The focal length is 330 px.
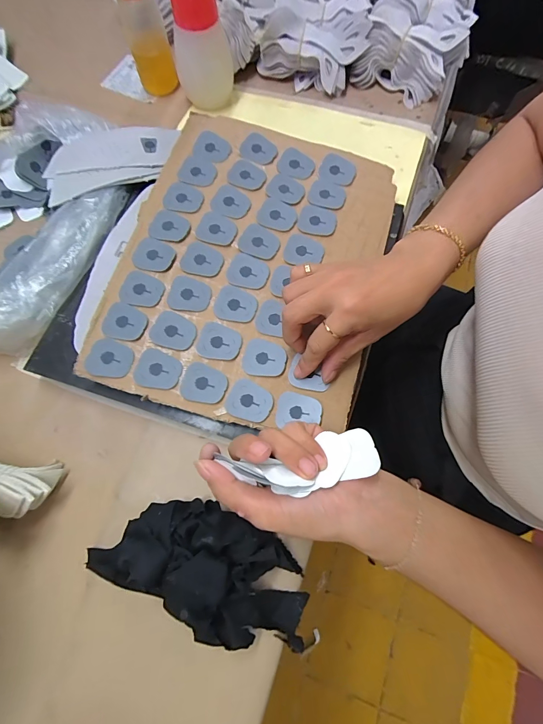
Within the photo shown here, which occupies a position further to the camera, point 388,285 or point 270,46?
point 270,46

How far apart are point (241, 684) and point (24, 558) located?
0.212 m

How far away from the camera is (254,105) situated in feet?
1.496

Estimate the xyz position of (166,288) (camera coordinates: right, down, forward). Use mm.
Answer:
(-99, -69, 311)

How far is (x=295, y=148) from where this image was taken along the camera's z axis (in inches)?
14.39

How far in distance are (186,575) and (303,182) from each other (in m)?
0.378

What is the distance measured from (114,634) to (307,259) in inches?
14.40

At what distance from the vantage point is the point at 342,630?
90.0 centimetres

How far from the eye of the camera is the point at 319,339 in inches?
10.28

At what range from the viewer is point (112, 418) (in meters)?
0.325

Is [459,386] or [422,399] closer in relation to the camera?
[459,386]

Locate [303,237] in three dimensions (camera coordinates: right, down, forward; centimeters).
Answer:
(3.3, -12.6, 33.3)

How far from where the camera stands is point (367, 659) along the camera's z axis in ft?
2.825

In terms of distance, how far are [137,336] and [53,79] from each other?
0.467 metres

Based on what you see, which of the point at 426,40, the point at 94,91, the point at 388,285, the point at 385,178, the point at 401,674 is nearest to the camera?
the point at 388,285

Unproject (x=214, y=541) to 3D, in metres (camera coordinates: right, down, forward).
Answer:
(-0.043, 0.134, 0.247)

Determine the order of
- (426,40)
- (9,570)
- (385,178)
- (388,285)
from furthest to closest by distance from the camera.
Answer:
(426,40)
(385,178)
(9,570)
(388,285)

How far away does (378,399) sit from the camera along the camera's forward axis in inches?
15.68

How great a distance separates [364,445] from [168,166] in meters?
0.347

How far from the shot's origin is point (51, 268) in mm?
326

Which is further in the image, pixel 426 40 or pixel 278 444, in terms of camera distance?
pixel 426 40

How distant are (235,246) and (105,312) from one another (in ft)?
0.452

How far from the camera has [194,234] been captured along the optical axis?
329 mm
